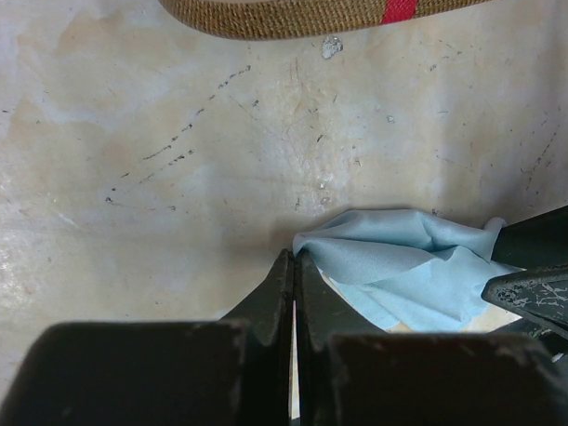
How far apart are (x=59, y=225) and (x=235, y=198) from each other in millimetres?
60

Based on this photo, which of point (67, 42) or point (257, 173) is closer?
point (67, 42)

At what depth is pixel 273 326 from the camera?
76mm

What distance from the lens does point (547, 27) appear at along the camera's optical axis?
6.45 inches

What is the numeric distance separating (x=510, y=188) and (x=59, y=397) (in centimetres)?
20.6

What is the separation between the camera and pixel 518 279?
14.7 centimetres

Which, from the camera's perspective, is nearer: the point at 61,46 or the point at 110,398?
the point at 110,398

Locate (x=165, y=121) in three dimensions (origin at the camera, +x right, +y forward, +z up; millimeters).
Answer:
(-41, 125, 31)

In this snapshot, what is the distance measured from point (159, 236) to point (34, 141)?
0.05 meters

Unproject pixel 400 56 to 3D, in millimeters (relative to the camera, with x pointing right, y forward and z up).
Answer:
(47, 145, 64)

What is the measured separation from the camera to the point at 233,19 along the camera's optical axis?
0.08 meters

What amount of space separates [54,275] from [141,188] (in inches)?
1.67

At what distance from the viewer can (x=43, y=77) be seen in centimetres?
11.1

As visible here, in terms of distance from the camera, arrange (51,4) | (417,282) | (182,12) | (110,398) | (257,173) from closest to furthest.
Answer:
(110,398)
(182,12)
(51,4)
(257,173)
(417,282)

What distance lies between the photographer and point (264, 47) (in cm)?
12.8

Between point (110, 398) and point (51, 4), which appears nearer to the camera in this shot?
point (110, 398)

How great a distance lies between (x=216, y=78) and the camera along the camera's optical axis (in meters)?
0.13

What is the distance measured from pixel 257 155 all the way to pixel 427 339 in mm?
113

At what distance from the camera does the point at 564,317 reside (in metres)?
0.14

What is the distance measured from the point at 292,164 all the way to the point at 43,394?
120 mm

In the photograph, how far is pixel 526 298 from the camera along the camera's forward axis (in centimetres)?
14.7

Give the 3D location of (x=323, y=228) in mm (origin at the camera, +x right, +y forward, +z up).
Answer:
(16, 152, -6)

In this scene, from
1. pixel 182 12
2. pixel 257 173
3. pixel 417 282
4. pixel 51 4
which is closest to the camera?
pixel 182 12
